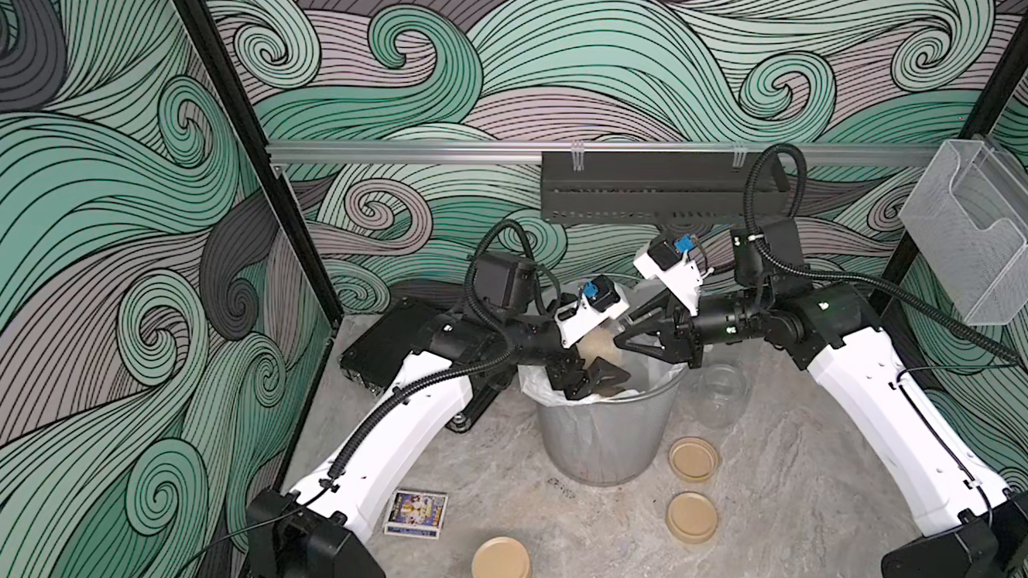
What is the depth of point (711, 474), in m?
0.980
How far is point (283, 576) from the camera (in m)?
0.474
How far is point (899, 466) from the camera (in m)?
0.489
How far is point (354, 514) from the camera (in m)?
0.448
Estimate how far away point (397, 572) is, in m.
0.881
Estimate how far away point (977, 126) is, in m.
0.919
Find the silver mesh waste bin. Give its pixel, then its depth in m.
(605, 442), 0.859 m
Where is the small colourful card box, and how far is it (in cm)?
(412, 512), 91.9 cm
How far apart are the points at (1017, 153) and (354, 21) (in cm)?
102.5
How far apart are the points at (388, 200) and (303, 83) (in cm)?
23.3
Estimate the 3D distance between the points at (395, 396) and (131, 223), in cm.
49.6
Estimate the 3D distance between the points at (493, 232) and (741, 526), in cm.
63.0
